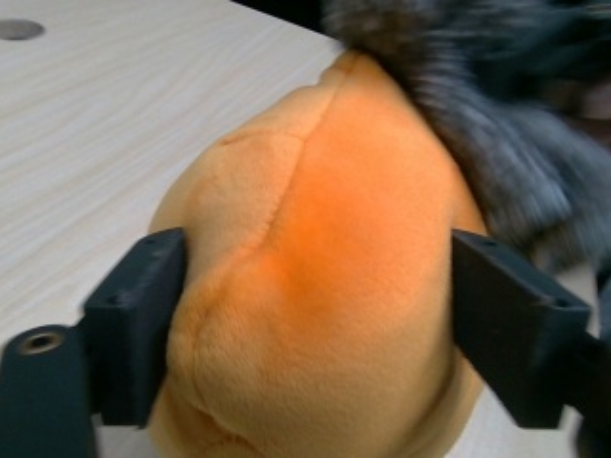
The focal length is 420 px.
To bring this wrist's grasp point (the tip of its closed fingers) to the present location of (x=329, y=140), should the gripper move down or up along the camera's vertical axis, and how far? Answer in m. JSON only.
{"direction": "up", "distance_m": 0.027}

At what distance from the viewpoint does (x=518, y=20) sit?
0.373ft

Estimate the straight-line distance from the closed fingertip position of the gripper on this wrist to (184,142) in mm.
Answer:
217

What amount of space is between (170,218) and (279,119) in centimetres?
3.5

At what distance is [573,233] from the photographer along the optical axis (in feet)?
0.405

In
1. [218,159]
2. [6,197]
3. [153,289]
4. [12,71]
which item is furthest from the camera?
[12,71]

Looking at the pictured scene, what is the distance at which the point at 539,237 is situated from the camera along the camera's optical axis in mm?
125

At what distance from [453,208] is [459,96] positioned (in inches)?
1.63

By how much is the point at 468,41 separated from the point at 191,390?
0.112m

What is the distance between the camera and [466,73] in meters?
0.119

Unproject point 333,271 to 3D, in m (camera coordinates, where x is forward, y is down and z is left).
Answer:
(0.077, 0.008, -0.005)

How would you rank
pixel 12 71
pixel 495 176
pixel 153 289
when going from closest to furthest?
pixel 153 289 → pixel 495 176 → pixel 12 71

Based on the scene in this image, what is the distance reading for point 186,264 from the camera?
90 millimetres

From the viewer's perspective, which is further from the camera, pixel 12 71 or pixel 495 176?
pixel 12 71

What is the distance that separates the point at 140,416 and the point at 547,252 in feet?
0.386

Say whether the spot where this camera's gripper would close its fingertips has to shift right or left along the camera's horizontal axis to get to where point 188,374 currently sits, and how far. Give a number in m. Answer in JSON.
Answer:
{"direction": "left", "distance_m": 0.023}

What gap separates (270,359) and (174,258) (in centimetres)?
2.9

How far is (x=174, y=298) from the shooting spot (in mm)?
84

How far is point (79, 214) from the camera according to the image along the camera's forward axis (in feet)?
0.756

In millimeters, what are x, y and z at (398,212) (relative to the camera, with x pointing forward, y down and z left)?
(85, -3, -18)

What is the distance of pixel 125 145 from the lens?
11.05 inches

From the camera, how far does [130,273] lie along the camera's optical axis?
7.4 cm

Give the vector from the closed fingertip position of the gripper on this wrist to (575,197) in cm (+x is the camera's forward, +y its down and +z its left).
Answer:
(0.9, -1.7, -7.5)

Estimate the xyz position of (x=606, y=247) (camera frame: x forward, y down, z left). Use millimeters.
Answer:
(123, 5, -85)

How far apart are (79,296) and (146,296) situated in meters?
0.152

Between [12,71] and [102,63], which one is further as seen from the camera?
[102,63]

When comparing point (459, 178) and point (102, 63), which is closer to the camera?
point (459, 178)
